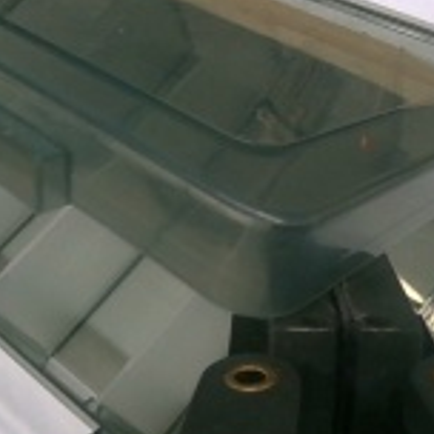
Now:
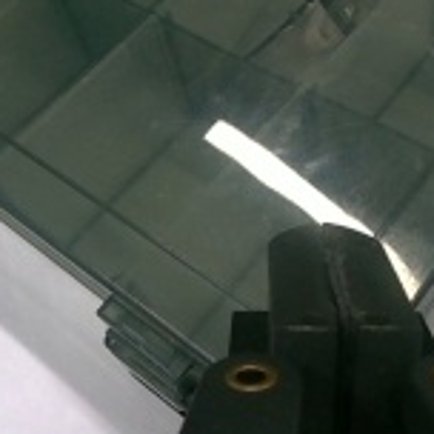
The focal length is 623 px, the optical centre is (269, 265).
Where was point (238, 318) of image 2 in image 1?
on the gripper
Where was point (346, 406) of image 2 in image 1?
on the gripper
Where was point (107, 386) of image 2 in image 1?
out of view
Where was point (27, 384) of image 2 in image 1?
out of view
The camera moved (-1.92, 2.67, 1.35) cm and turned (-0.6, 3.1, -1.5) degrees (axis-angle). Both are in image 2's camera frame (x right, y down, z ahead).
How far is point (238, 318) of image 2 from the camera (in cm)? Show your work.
In image 1: it moves with the camera, so can't triangulate
Estimated depth ≈ 9.2 cm
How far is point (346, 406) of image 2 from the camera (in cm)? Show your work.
In image 1: it moves with the camera, so can't triangulate
Estimated depth ≈ 8.2 cm
